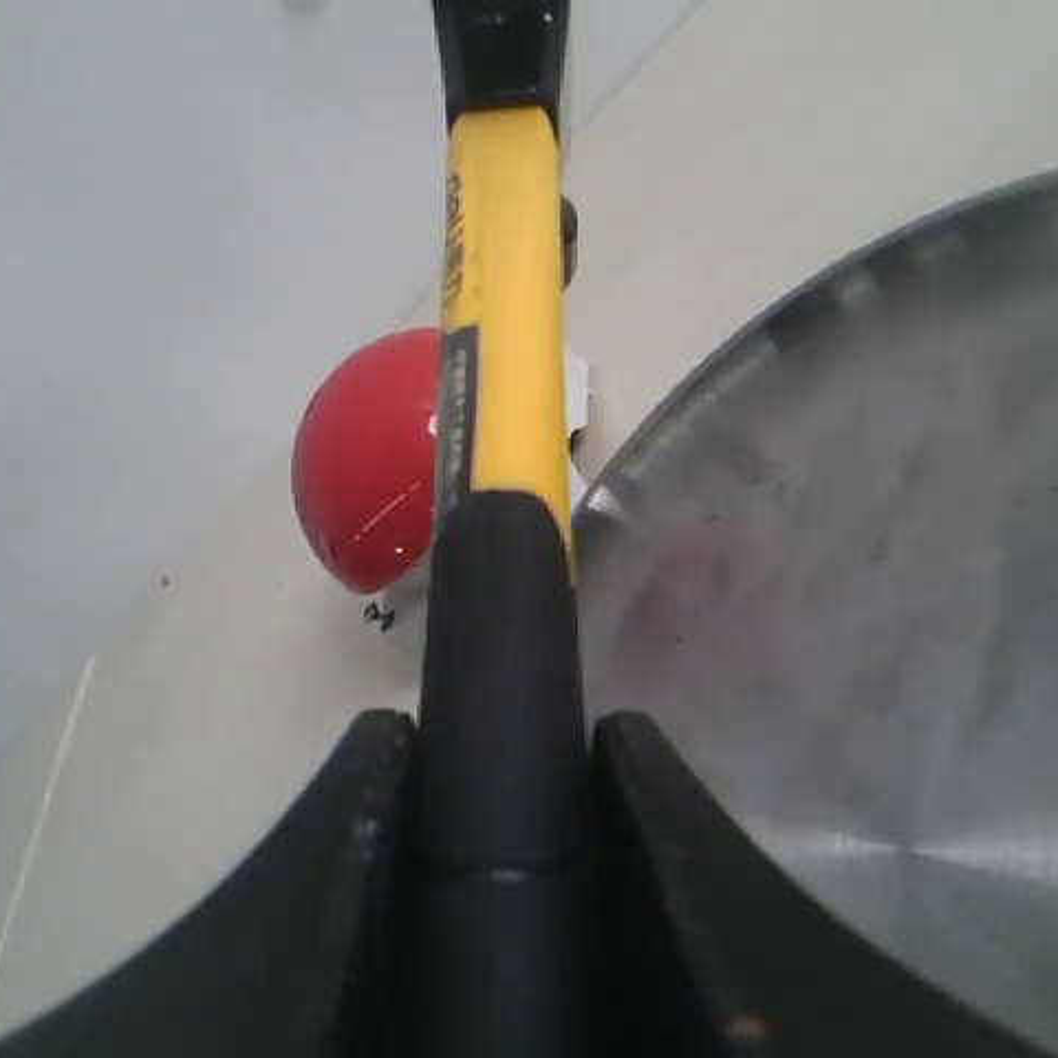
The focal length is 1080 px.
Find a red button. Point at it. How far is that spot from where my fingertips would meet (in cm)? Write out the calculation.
Where the fingertips would meet: at (511, 791), depth ≈ 12.0 cm
Red button: at (364, 463), depth ≈ 32.6 cm
Forward = object depth − fingertip depth = 32.6 − 12.0 = 20.6 cm
Right of the fingertips ≈ -4.1 cm
Down from the fingertips ≈ -4.0 cm
Distance = √(forward² + right² + down²) = √(20.6² + (-4.1)² + (-4.0)²) = 21.4 cm
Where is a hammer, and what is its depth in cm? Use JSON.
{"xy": [505, 331], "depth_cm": 12.7}
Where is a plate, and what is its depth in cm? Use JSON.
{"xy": [942, 554], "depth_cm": 21.6}
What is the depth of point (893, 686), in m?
0.214
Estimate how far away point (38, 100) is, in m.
0.475
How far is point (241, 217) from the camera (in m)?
0.517
